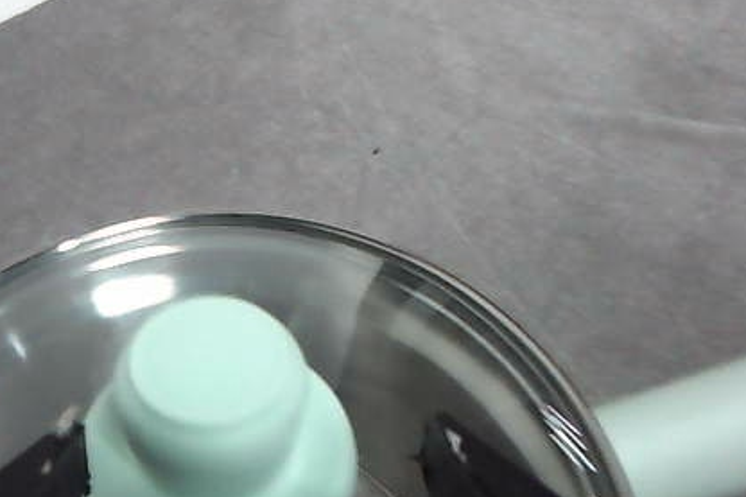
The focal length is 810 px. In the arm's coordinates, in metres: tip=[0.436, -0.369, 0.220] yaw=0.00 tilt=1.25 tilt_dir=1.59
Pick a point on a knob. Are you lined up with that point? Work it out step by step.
Knob: at (214, 436)
Spot straight below the gripper: (264, 474)
Offset right in the picture ≈ -0.007 m
Offset up in the picture ≈ 0.002 m
Picture right, in the arm's axes = (cos(yaw), sin(yaw)) = (cos(0.00), sin(0.00)) = (1.000, 0.000)
Picture up, in the arm's axes = (-sin(yaw), cos(yaw)) = (0.000, 1.000)
Move = offset right · picture right + offset up · picture up = -0.007 · (1.000, 0.000) + 0.002 · (0.000, 1.000) = (-0.007, 0.002) m
New position = tip + move = (0.436, -0.369) + (-0.007, 0.002) = (0.429, -0.367) m
Length of the move = √((-0.007)² + 0.002²) = 0.007 m
Lined up (within 0.02 m)? 0.007 < 0.02, so yes
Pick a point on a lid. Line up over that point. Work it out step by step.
Lid: at (27, 356)
Spot straight below the gripper: (264, 474)
Offset right in the picture ≈ -0.059 m
Offset up in the picture ≈ 0.061 m
Picture right, in the arm's axes = (cos(yaw), sin(yaw)) = (cos(0.00), sin(0.00)) = (1.000, 0.000)
Picture up, in the arm's axes = (-sin(yaw), cos(yaw)) = (0.000, 1.000)
Move = offset right · picture right + offset up · picture up = -0.059 · (1.000, 0.000) + 0.061 · (0.000, 1.000) = (-0.059, 0.061) m
New position = tip + move = (0.436, -0.369) + (-0.059, 0.061) = (0.377, -0.308) m
Length of the move = √((-0.059)² + 0.061²) = 0.085 m
Lined up to begin with (within 0.02 m)? 0.085 ≥ 0.02, so no
